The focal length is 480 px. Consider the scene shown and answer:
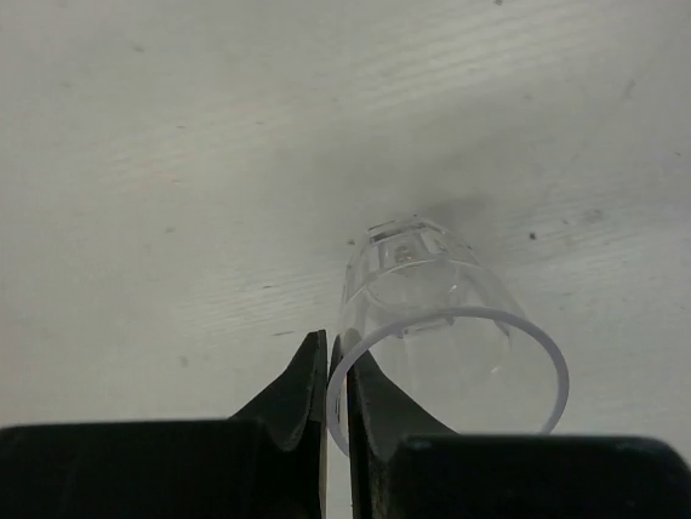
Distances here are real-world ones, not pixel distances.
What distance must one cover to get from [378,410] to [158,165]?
0.196m

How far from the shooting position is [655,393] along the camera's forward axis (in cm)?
21.1

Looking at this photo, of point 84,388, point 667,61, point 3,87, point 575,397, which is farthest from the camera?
point 84,388

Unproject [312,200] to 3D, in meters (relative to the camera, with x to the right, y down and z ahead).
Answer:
(-0.016, -0.027, 0.225)

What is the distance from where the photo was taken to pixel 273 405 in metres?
0.092

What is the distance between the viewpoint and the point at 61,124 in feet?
0.807

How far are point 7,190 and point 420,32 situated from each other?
0.238 metres

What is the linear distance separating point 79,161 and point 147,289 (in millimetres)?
75

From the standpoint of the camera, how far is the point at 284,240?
0.234 meters

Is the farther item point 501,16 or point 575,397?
point 575,397

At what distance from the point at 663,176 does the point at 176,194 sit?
8.57 inches

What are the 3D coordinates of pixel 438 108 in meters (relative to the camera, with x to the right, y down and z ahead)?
(0.039, -0.063, 0.201)

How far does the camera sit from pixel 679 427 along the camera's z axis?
0.213 m

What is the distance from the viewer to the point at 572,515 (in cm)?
3.0

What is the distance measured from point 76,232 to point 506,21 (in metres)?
0.238

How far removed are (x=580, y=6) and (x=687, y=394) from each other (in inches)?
6.67

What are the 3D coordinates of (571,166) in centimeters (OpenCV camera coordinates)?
(9.2, -3.8, 19.5)

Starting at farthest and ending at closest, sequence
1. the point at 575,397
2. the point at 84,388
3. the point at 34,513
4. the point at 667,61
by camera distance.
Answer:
1. the point at 84,388
2. the point at 575,397
3. the point at 667,61
4. the point at 34,513

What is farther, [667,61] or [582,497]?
[667,61]

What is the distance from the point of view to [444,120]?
7.95 inches

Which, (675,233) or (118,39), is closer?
(675,233)

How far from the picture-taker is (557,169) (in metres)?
0.197

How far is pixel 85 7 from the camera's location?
0.226 m
